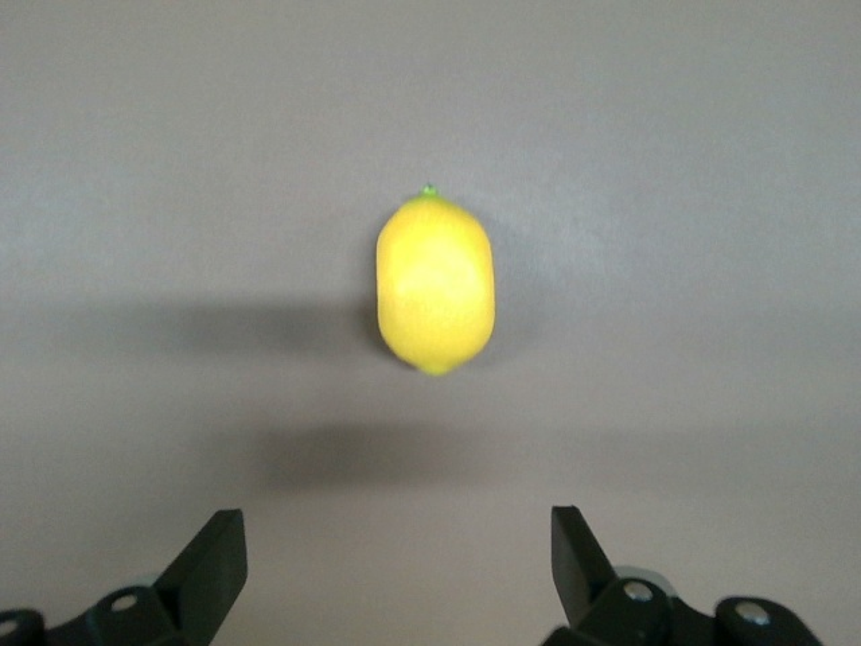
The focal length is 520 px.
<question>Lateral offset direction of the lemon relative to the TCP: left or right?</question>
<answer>right</answer>
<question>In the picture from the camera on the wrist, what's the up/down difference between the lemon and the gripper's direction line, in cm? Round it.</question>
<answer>up by 8</answer>
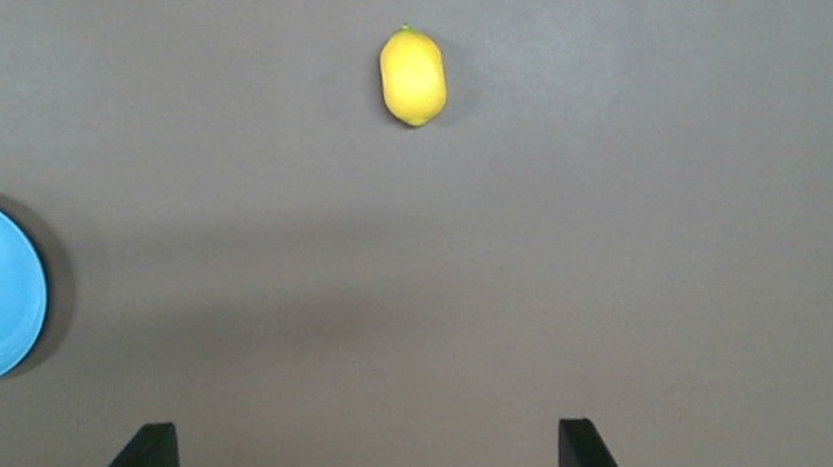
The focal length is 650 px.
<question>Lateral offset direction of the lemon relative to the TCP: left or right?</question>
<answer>right</answer>
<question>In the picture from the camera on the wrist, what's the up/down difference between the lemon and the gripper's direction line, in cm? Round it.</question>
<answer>up by 13</answer>
